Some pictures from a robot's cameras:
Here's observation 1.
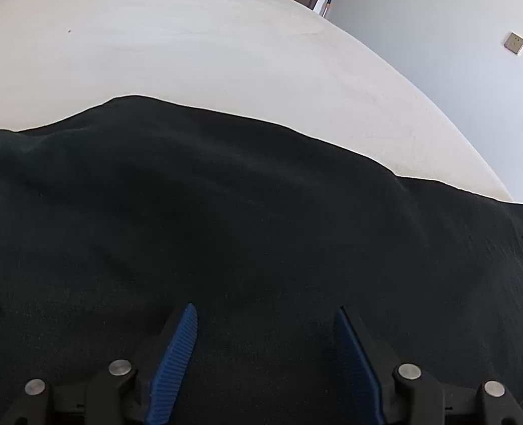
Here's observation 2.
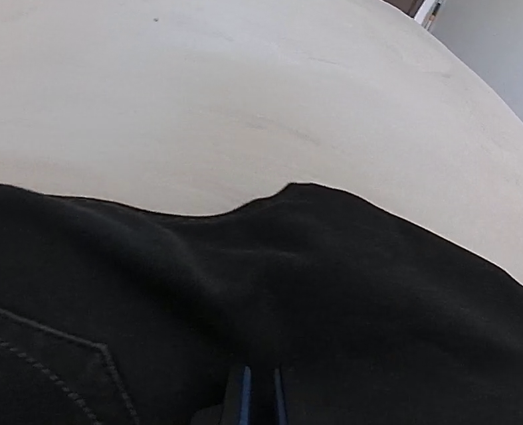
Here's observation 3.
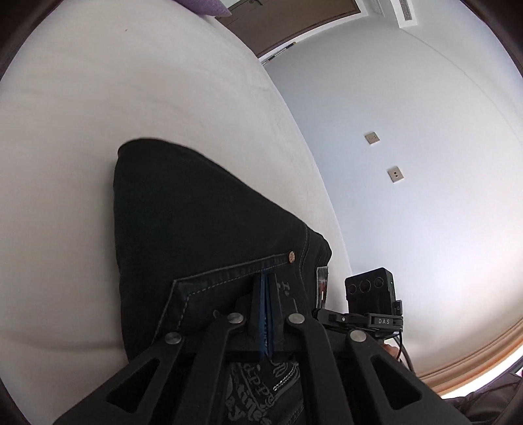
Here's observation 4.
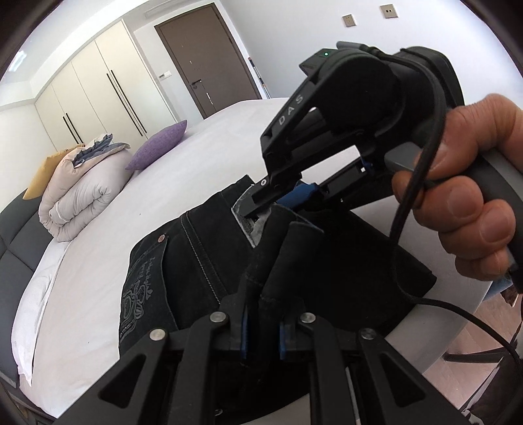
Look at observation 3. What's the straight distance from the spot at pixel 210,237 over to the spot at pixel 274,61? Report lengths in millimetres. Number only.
3143
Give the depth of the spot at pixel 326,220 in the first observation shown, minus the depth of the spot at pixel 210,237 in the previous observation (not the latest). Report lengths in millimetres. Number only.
32
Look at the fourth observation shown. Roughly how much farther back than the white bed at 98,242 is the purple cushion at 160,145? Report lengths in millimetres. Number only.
422
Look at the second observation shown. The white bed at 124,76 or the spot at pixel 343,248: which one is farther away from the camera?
white bed at 124,76
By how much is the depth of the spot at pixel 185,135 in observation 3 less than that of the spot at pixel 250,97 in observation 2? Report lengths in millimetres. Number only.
85
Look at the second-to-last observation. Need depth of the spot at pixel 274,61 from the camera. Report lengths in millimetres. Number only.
2155
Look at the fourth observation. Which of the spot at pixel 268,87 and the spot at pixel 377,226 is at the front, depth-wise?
spot at pixel 377,226
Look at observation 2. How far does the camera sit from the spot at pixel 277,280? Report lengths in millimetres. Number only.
140
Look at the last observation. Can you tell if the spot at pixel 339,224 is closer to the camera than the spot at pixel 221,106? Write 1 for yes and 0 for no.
1
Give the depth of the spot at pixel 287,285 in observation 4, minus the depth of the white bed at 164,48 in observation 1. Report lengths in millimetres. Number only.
-221
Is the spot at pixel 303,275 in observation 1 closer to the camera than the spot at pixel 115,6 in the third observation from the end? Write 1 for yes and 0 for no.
1
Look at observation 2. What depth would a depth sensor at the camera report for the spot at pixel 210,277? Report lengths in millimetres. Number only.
131
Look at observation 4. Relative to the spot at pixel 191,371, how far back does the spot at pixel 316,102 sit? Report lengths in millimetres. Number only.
32
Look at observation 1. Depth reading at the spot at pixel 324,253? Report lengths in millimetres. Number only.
143
